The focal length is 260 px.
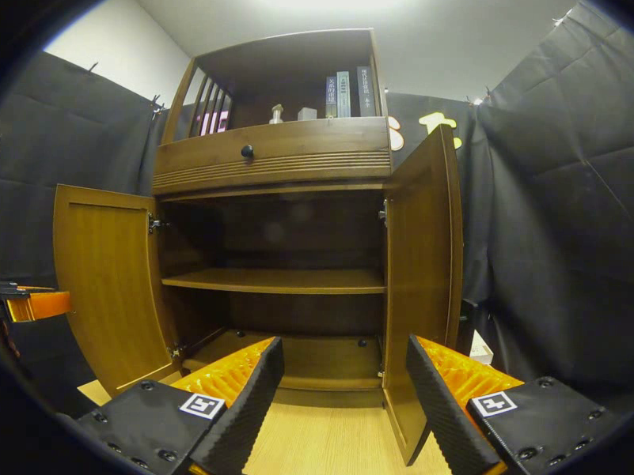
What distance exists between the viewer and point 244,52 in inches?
23.19

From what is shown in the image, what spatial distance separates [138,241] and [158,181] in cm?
17.1

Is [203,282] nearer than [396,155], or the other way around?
[203,282]

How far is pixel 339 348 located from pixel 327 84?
3.096ft

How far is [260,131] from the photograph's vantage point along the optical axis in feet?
1.655

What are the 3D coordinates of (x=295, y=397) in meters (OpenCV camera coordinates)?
(-0.075, 0.510, 0.585)

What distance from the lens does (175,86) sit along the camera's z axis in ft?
4.234

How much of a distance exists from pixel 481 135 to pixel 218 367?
1471mm

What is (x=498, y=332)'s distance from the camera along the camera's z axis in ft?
2.747

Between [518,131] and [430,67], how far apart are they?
0.886m

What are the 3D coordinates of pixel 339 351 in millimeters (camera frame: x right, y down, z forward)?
(65, 412, 734)

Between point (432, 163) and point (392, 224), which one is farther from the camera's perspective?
point (392, 224)

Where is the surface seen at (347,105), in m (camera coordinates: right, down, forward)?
(0.076, -0.414, 0.611)

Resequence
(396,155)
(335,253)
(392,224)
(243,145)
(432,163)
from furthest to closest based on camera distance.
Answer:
1. (396,155)
2. (335,253)
3. (243,145)
4. (392,224)
5. (432,163)

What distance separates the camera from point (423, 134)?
1.124 meters

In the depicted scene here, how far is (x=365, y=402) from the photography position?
536 millimetres

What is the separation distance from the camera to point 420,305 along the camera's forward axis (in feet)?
0.833

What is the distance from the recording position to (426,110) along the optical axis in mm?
1165

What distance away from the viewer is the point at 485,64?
0.962 m

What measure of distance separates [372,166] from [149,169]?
1266 millimetres

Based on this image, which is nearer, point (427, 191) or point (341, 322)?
point (427, 191)

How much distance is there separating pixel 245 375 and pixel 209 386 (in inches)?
0.79

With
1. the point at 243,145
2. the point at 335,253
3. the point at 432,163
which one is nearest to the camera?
the point at 432,163
